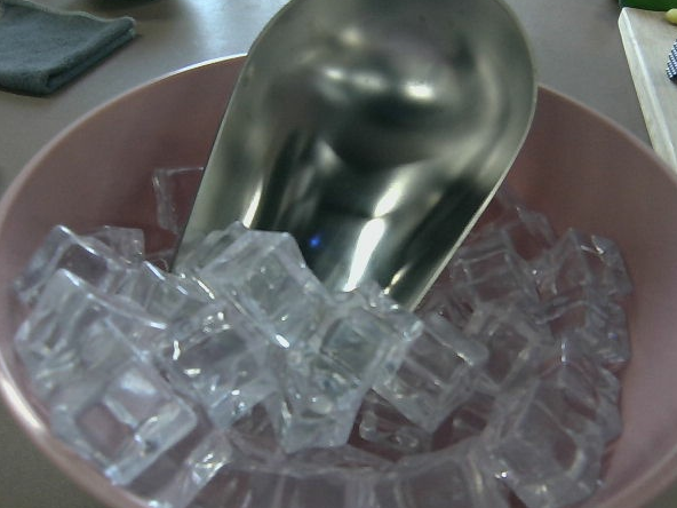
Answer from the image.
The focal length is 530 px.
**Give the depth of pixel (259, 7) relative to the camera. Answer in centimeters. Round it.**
Close to 53 centimeters.

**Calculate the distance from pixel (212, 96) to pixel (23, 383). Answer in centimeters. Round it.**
That's roughly 15 centimeters.

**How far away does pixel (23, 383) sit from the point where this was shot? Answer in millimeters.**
The camera is 124 millimeters from pixel (23, 383).

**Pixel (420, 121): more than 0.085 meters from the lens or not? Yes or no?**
Yes

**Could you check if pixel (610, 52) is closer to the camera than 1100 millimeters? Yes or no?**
Yes

